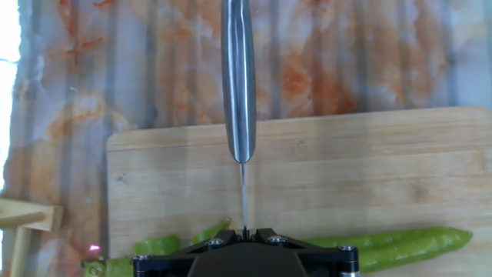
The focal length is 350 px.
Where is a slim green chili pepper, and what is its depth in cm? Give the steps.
Location: (159, 246)
Endpoints: (133, 250), (179, 243)
Size in pixels = √((179 − 133)² + (250 − 243)²) = 47 px
Physical size ≈ 3.8 cm
Distance from the camera = focal length × physical size / size in pixels = 350 × 3.8 / 47 = 28.3 cm
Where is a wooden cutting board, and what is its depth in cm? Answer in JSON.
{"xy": [354, 174], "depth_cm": 29.7}
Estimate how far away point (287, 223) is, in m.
0.297
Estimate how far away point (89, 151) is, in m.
0.335
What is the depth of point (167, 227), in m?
0.304
